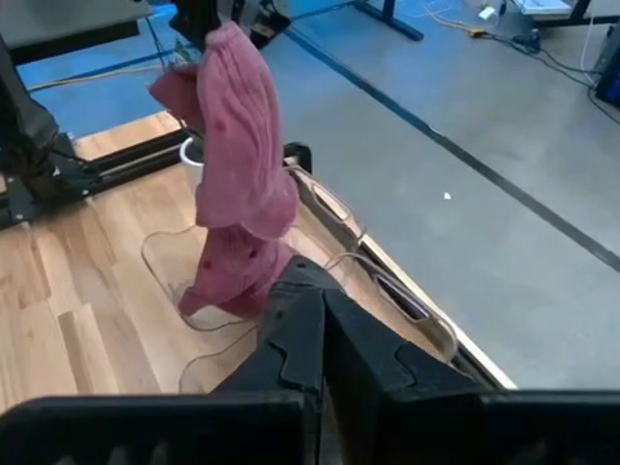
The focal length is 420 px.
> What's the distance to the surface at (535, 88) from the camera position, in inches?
About 103.2 in from the camera.
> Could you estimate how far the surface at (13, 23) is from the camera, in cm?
Roughly 86.6 cm.
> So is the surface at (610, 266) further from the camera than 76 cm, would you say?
yes
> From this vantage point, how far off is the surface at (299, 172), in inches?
Depth: 29.0 in.
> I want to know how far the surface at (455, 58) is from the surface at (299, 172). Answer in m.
It comes to 2.612 m.
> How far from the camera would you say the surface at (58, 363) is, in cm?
51.0 cm.
